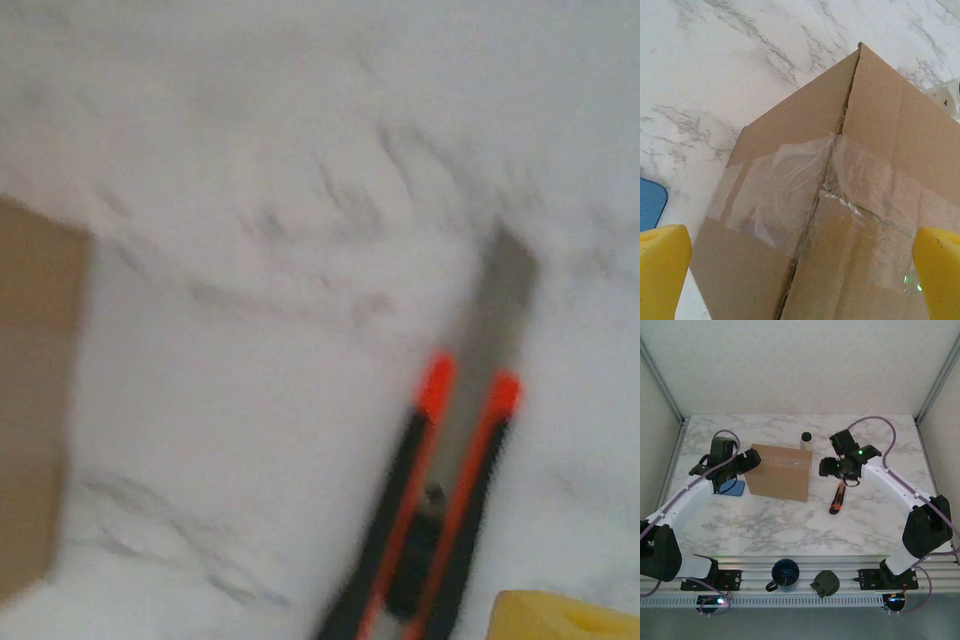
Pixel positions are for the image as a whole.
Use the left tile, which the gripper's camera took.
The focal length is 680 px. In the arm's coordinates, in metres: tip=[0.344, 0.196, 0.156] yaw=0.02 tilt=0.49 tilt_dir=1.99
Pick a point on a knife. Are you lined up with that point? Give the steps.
Knife: pixel (423, 563)
Spot straight below the gripper: (316, 473)
Error right in the picture ≈ 0.035 m
Error up in the picture ≈ -0.026 m
Picture right, in the arm's axes = (cos(yaw), sin(yaw)) = (cos(0.02), sin(0.02)) = (1.000, 0.020)
Picture up, in the arm's axes = (-sin(yaw), cos(yaw)) = (-0.020, 1.000)
Move = error right × picture right + error up × picture up = 0.035 × (1.000, 0.020) + (-0.026) × (-0.020, 1.000) = (0.036, -0.025) m
Target = tip + move = (0.344, 0.196) + (0.036, -0.025) = (0.380, 0.171) m
Distance to move = √(0.036² + (-0.025)²) = 0.044 m
Lined up (within 0.02 m)? 0.044 ≥ 0.02, so no
